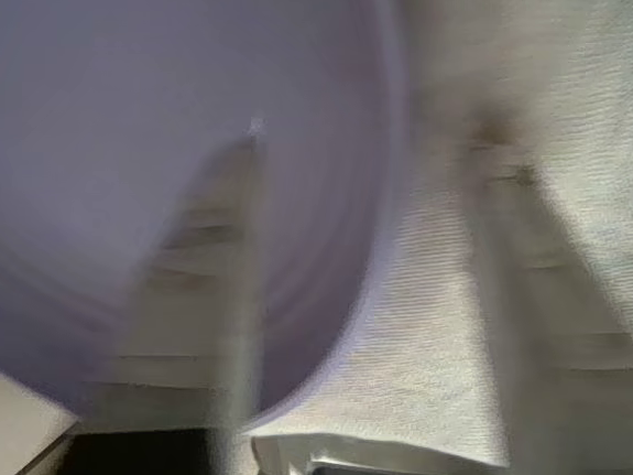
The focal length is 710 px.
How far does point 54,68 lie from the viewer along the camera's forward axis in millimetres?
182

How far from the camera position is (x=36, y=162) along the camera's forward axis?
0.20 meters

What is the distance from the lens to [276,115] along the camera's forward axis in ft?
0.50

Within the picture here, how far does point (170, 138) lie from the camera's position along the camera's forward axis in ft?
0.59

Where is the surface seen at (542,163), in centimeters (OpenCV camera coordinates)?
(4.2, -1.4, 13.3)

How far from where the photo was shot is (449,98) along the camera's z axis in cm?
13.0

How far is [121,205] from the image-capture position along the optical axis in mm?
198

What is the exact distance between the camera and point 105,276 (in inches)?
8.26

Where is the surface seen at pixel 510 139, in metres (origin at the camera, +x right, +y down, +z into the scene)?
(0.036, -0.018, 0.131)

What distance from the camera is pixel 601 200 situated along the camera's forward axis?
13.4 centimetres

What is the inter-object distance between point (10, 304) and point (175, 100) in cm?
8.6

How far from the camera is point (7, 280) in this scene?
8.27 inches

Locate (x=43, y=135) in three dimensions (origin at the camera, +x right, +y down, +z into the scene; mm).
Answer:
(-77, -29, 195)
